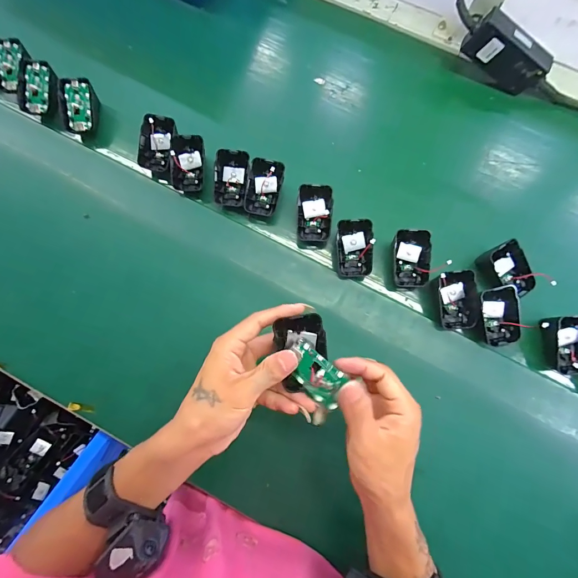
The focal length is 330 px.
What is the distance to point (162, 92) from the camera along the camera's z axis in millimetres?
508

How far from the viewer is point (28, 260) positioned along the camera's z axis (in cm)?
44.3

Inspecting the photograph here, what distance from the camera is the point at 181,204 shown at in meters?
0.449

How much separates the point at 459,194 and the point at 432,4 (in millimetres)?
307

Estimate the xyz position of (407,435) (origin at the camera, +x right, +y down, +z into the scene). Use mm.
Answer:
(99, 121, 271)

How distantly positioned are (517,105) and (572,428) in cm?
44.6

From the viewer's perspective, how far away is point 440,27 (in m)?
0.507

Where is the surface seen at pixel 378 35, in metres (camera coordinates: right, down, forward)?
(0.148, -0.423, 0.545)

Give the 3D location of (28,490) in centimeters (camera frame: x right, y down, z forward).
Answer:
(-44.1, 34.1, 55.3)

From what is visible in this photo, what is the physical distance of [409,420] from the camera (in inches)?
10.77

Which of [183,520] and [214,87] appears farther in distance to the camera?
[214,87]

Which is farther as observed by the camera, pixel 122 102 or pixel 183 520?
pixel 122 102

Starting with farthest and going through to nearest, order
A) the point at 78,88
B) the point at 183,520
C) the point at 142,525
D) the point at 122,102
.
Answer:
the point at 122,102 > the point at 78,88 > the point at 183,520 > the point at 142,525

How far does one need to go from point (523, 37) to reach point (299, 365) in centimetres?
52.3

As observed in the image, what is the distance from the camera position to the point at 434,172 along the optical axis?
0.508 meters

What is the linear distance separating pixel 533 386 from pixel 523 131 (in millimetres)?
364

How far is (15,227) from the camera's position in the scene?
0.449m

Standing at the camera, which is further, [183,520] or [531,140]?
[531,140]

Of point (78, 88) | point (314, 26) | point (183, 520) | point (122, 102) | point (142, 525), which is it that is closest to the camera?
point (142, 525)

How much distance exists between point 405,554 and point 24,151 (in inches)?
25.15

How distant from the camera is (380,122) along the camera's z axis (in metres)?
0.534

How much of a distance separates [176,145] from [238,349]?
0.298 m

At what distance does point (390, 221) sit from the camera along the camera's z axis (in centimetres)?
53.5
